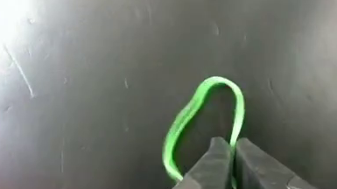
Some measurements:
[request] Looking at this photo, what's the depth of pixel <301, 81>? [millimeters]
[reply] 106 millimeters.
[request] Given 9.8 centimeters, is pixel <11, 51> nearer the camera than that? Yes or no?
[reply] No.
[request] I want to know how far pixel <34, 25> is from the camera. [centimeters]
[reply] 13.7 centimeters.
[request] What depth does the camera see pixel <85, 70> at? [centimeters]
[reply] 12.9 centimeters.
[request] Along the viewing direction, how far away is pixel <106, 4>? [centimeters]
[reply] 12.9 centimeters.
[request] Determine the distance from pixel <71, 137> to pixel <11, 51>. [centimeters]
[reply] 4.9 centimeters.
